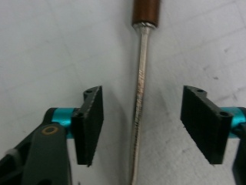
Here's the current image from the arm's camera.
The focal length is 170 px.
Need depth of the thin metal shaft at (139, 89) from the camera.
a: 44.5 cm b: 11.0 cm c: 27.9 cm d: 17.5 cm
Answer: b
Need depth of pixel (38, 15) from the camera.
a: 6.3 cm b: 11.0 cm
Answer: b
Need depth of pixel (220, 58) from the camera.
a: 11.2 cm b: 26.9 cm c: 17.4 cm d: 7.2 cm
Answer: a
Need depth of pixel (13, 144) from the camera.
a: 11.2 cm b: 5.6 cm c: 3.9 cm d: 7.9 cm
Answer: a
Need depth of pixel (15, 24) from the camera.
a: 11.0 cm b: 5.7 cm
Answer: a
Need depth of pixel (170, 155) from the camera.
a: 7.7 cm b: 11.3 cm
Answer: b
Would pixel (6, 39) be more than 6 cm from the camera in this shot?
a: Yes b: No
Answer: a
At what distance from the camera does pixel (171, 116) appear?
a: 11.3 cm b: 5.2 cm
Answer: a
